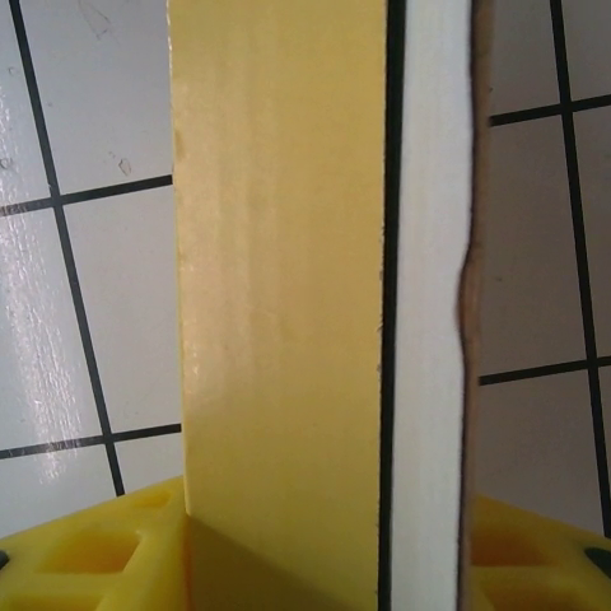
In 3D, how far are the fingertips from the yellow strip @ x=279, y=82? 7.0 centimeters
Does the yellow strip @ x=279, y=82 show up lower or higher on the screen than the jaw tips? higher
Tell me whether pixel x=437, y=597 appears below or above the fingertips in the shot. below
